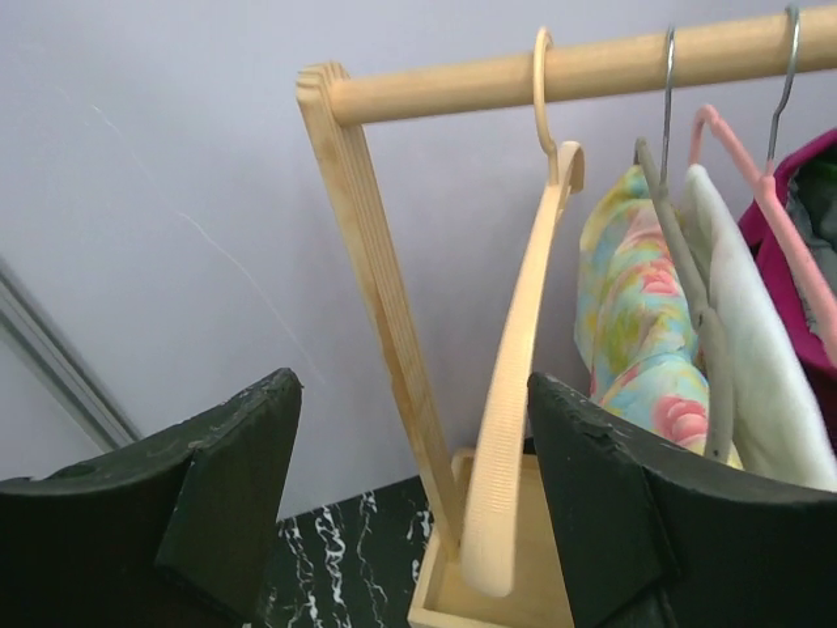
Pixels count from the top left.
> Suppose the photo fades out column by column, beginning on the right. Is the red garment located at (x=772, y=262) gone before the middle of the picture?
Yes.
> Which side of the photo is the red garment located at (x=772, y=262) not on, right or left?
Left.
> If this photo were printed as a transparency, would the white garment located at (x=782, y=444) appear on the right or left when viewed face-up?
Right.
